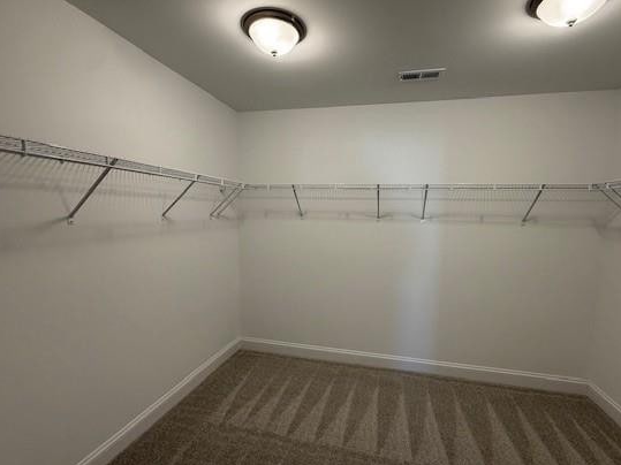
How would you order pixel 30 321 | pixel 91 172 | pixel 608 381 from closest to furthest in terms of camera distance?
pixel 30 321 → pixel 91 172 → pixel 608 381

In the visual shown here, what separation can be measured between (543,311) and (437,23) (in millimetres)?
2231

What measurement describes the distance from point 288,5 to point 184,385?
2533 millimetres

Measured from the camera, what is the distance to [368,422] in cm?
195

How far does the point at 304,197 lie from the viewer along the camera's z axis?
2.71m

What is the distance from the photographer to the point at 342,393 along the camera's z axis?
7.43ft

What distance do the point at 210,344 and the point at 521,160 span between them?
9.85 feet

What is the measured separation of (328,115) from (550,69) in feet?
5.24

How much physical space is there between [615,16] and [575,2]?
399mm

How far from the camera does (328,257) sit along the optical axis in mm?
2686

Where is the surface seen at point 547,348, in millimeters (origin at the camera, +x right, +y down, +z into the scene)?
(1942, 946, 2197)

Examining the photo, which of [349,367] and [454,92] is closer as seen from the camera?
[454,92]

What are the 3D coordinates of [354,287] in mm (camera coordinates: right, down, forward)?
(421, 512, 2635)

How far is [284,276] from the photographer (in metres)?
2.83

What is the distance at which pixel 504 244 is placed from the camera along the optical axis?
2243 mm

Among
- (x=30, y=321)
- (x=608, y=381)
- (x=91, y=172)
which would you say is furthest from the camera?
(x=608, y=381)

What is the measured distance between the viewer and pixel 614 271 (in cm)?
193

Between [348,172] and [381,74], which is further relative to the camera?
[348,172]

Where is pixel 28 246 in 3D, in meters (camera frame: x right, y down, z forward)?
(-1.20, 0.07, 1.32)

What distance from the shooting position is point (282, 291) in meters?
2.85

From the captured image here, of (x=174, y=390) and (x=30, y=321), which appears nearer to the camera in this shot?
(x=30, y=321)

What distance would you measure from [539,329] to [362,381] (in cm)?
151

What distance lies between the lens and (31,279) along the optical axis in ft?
4.39
